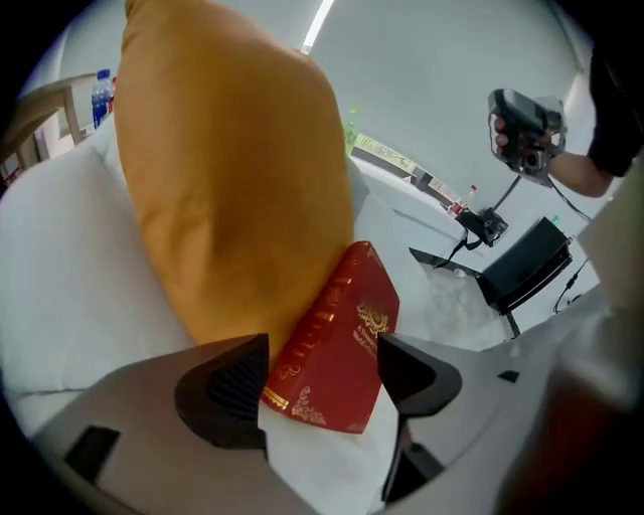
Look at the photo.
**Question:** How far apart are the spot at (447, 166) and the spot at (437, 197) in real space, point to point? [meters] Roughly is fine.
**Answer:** about 0.30 m

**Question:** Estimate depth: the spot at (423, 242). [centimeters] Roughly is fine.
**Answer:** about 94 cm

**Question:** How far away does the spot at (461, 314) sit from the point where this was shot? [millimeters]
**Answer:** about 869 mm

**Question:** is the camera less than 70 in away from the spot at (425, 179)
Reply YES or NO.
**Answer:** YES

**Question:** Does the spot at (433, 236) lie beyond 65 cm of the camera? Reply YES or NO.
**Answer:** YES

